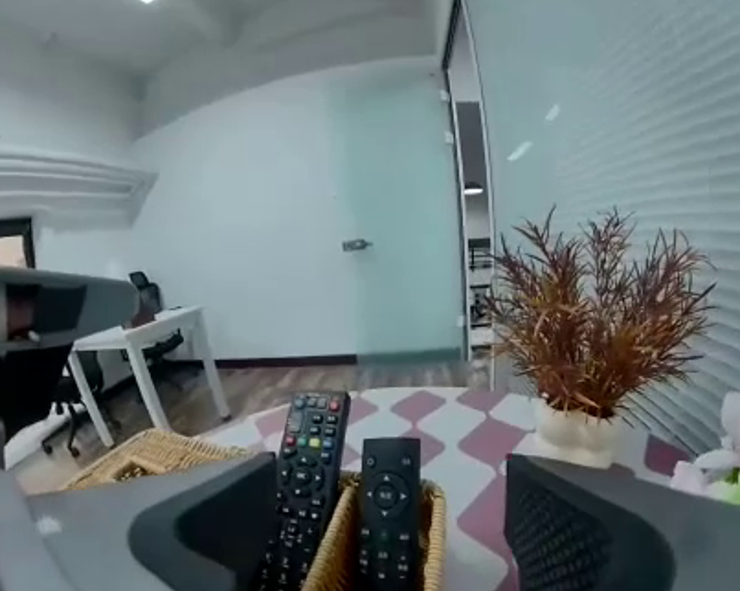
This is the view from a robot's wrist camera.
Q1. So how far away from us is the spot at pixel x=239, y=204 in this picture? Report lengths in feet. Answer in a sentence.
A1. The camera is 7.5 feet from the spot at pixel x=239, y=204.

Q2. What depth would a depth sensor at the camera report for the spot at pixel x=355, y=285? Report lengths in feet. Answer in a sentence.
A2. I'd say 7.3 feet.

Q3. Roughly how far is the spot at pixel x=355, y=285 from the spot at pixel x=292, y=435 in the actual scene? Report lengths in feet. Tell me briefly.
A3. About 6.7 feet, straight-line.

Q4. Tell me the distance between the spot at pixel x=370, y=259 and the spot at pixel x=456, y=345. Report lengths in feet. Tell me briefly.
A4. Straight line: 3.2 feet.

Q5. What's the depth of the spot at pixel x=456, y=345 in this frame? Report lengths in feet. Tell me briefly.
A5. Around 7.1 feet.

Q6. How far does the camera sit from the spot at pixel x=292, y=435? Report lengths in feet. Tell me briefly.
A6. 0.6 feet.

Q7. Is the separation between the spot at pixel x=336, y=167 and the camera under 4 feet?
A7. nope

